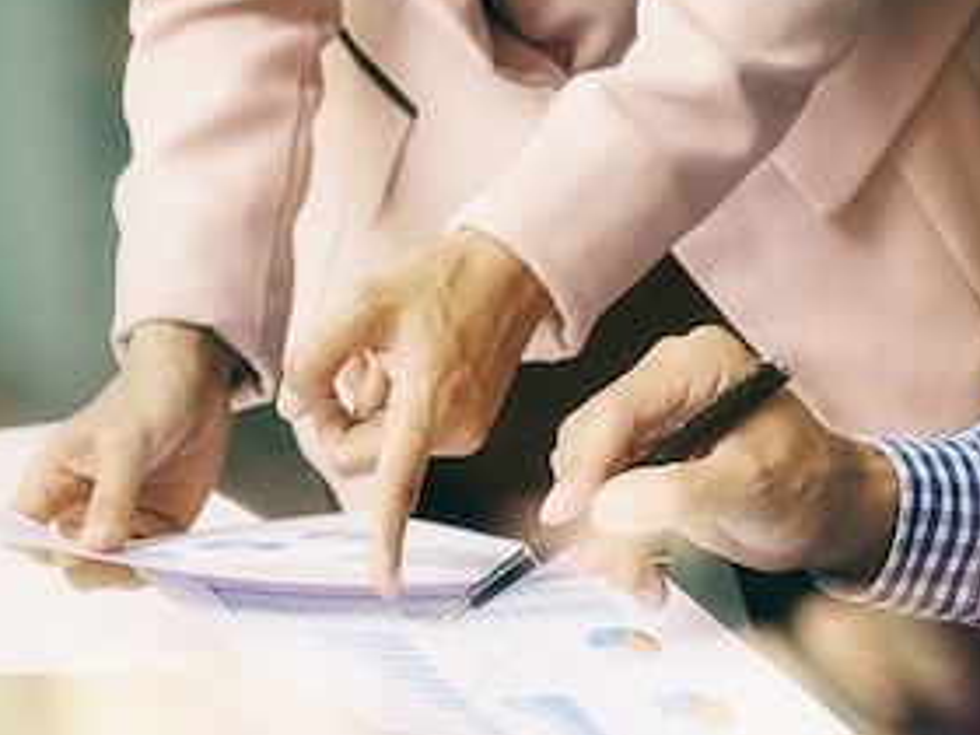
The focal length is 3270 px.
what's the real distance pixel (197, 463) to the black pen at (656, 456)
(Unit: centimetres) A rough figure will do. 16 centimetres.
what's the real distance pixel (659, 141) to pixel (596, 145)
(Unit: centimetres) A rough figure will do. 2 centimetres.
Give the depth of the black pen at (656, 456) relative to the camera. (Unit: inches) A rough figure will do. 39 inches.
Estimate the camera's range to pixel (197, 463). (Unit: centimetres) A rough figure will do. 105 centimetres.
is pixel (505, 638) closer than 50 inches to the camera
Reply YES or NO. YES.
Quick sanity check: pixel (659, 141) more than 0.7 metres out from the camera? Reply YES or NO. YES.
